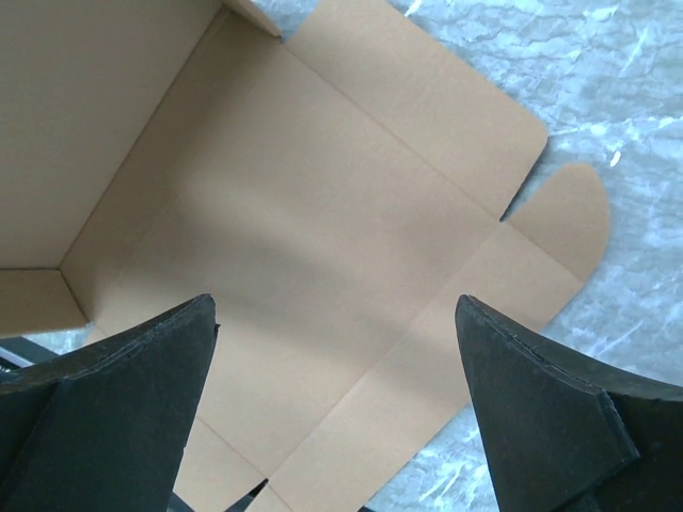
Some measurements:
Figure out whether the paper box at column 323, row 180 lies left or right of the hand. Relative to my fingers, the paper box at column 323, row 180 is on my left.
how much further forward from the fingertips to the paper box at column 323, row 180 Ignoring sideways offset, the paper box at column 323, row 180 is ahead of the fingertips along the approach axis by 14.0 cm.
